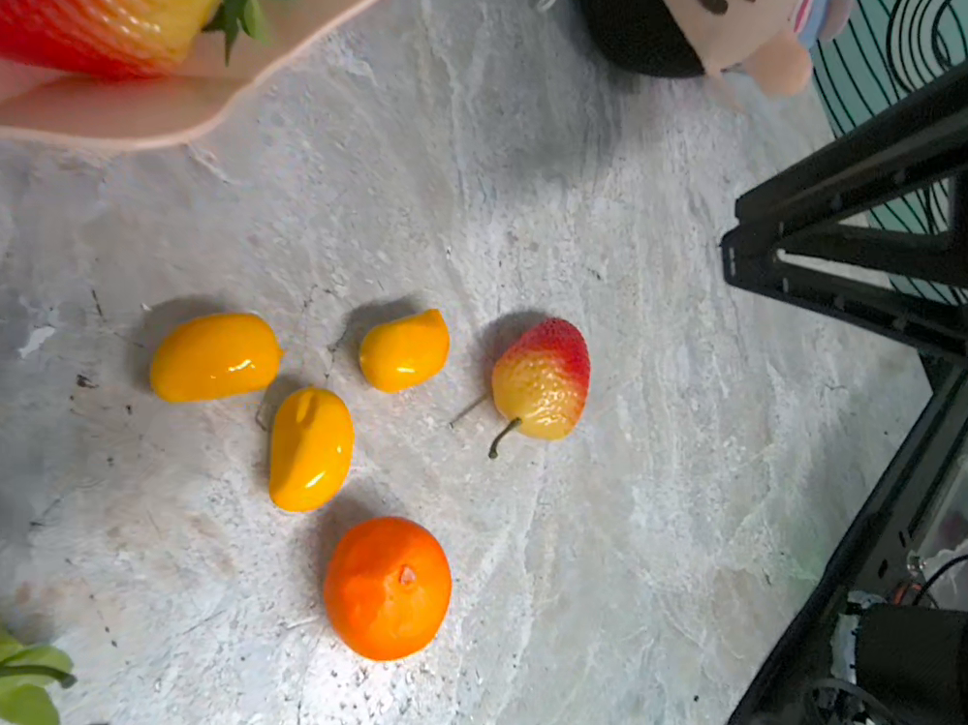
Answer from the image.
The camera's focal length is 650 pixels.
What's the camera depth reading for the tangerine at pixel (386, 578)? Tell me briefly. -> Looks like 0.203 m.
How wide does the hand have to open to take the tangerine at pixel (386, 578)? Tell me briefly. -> About 0.039 m across.
